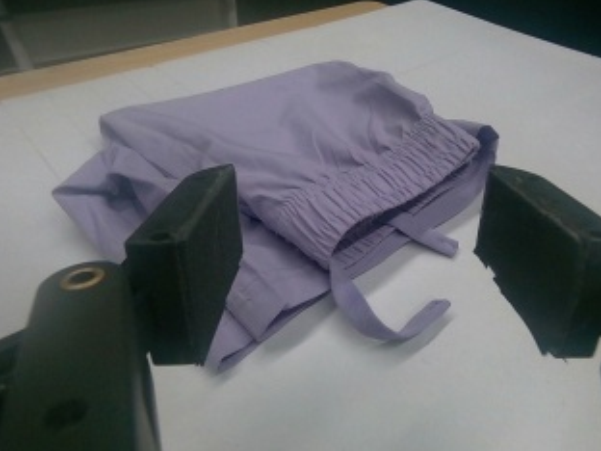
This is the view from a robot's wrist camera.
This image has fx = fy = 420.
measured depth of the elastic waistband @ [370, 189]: 8.4 inches
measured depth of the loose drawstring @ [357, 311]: 7.0 inches
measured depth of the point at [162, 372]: 6.8 inches
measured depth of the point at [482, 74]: 16.0 inches
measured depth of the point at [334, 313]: 7.6 inches
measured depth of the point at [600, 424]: 5.9 inches
